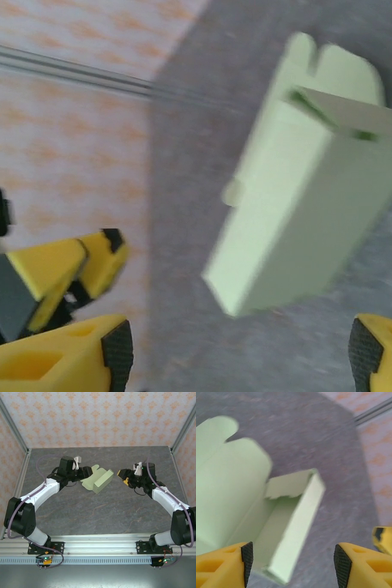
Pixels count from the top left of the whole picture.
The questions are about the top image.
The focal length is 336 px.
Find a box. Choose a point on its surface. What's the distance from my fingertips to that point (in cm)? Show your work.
Where the fingertips would meet: at (239, 329), depth ~ 9.3 cm
Box: at (312, 206), depth ~ 19.2 cm
Forward = object depth - fingertip depth = 19.2 - 9.3 = 9.9 cm
Right of the fingertips ~ 4.2 cm
Down from the fingertips ~ -3.3 cm
Straight-line distance = sqrt(forward**2 + right**2 + down**2) = sqrt(9.9**2 + 4.2**2 + (-3.3)**2) = 11.2 cm
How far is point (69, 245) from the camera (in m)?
0.216
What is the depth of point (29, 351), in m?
0.070
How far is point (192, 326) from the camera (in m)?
0.525
